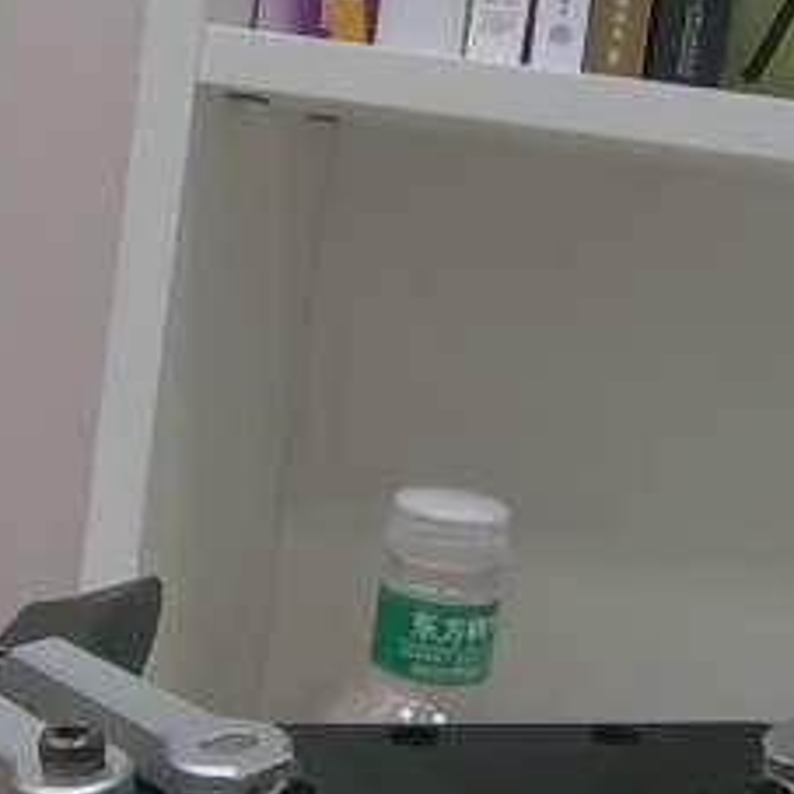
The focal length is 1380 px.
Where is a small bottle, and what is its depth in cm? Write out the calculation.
Position in the image: (435, 617)
Endpoints: (377, 599), (494, 635)
Span in pixels = √((494 − 377)² + (635 − 599)²) = 122 px
Physical span ≈ 4.0 cm
Depth = focal length × physical span ÷ span in pixels = 1380 × 4.0 ÷ 122 = 45.2 cm
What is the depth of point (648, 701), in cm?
65.2
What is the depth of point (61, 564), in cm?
69.7
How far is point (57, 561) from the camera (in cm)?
69.8
